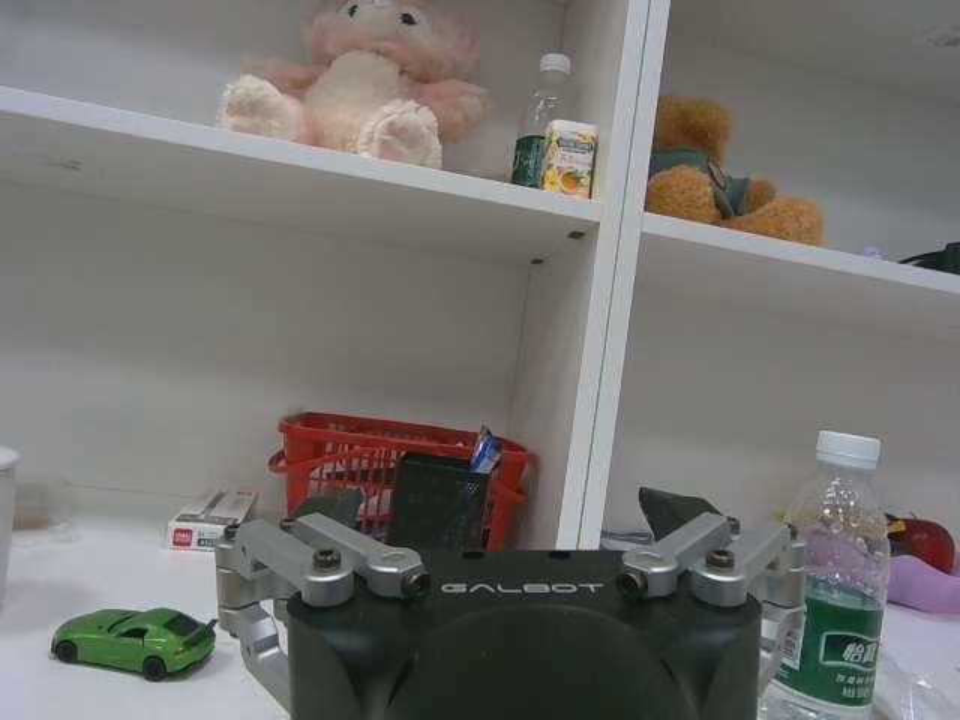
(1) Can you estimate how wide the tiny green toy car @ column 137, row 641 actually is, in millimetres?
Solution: 33
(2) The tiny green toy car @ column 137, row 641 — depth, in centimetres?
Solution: 30.7
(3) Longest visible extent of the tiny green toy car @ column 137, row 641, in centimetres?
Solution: 8.2
